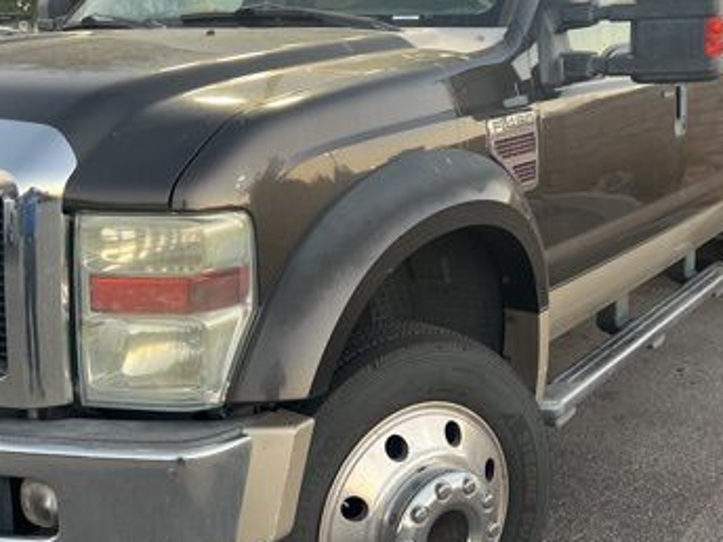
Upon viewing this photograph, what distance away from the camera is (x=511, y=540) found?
2576 millimetres

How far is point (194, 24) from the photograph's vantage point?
10.4 feet

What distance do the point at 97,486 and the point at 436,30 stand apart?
1649 millimetres

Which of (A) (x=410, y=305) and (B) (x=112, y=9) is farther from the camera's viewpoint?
(B) (x=112, y=9)

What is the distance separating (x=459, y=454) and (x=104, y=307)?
929 millimetres

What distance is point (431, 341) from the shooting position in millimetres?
2393

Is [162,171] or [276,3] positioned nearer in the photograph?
[162,171]

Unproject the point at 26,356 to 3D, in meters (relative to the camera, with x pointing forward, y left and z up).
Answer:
(1.89, 0.62, -0.16)

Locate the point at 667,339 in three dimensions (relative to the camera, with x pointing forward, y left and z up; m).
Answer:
(5.35, -1.51, -0.34)

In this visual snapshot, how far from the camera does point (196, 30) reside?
2987 millimetres

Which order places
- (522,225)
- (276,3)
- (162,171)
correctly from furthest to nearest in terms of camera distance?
1. (276,3)
2. (522,225)
3. (162,171)

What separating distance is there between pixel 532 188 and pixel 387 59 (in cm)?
60

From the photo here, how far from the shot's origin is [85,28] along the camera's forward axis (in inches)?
135

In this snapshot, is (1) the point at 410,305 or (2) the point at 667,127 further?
(2) the point at 667,127

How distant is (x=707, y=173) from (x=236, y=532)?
2.97m

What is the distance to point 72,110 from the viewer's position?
1954mm

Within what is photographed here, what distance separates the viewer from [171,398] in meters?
1.93

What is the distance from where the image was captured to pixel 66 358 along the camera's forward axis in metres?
1.90

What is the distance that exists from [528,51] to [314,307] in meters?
1.23

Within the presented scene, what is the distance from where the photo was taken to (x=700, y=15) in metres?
2.63

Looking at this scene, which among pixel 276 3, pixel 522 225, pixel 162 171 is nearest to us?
pixel 162 171

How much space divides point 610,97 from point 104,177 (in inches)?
75.8

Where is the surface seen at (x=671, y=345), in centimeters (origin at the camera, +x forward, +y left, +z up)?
(524, -150, -36)
